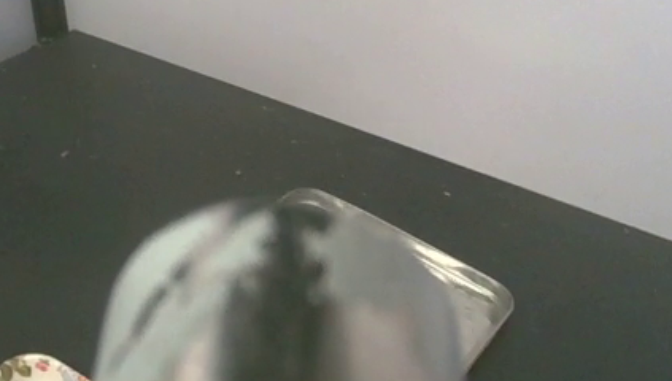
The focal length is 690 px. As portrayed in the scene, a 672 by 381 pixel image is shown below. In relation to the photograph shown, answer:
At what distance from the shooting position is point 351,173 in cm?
58.9

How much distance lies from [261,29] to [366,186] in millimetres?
213

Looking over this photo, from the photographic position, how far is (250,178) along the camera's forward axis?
1.871ft

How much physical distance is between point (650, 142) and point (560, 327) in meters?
0.180

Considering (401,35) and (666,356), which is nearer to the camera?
(666,356)

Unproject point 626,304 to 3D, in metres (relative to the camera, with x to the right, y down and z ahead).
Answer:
(0.195, 0.078, 0.488)

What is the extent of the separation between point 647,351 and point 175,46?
543mm

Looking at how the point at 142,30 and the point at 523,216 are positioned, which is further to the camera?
the point at 142,30

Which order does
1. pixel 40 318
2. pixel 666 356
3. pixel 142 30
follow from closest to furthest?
pixel 40 318
pixel 666 356
pixel 142 30

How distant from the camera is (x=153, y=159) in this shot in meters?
0.582

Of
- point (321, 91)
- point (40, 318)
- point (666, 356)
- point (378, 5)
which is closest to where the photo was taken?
point (40, 318)

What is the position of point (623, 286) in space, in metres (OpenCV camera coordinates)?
(0.198, 0.068, 0.502)

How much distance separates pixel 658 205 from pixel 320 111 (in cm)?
30.8

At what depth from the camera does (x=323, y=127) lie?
64.5cm

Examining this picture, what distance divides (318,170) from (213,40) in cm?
22.4

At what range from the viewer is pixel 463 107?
615 mm

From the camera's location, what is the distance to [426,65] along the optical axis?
613 millimetres

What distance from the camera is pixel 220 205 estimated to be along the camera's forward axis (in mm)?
535

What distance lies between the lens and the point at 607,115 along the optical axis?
1.834 ft

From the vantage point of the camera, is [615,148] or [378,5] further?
[378,5]

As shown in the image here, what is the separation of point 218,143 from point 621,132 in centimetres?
32.6

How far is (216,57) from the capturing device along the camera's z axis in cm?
72.9

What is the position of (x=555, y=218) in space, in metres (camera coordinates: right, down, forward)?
(0.169, 0.023, 0.562)
